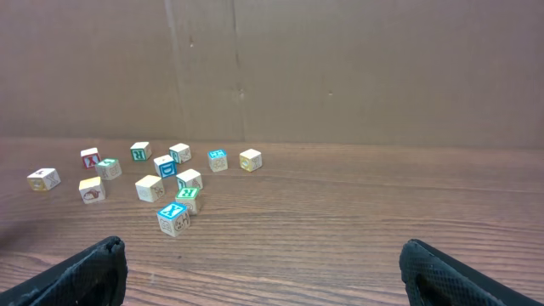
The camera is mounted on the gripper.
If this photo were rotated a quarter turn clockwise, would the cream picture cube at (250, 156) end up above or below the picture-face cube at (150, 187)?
Below
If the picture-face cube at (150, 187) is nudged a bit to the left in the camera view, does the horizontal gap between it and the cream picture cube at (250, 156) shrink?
No
